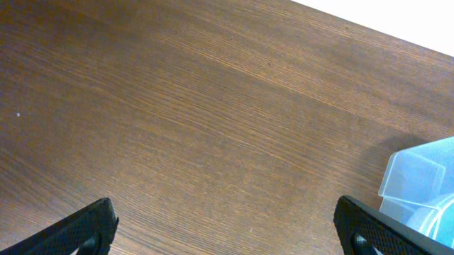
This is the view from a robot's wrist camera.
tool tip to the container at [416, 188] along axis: 16.9 cm.
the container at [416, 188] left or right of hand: Right.
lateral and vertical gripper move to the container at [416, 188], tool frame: Right by 25.4 cm, then down by 13.5 cm.
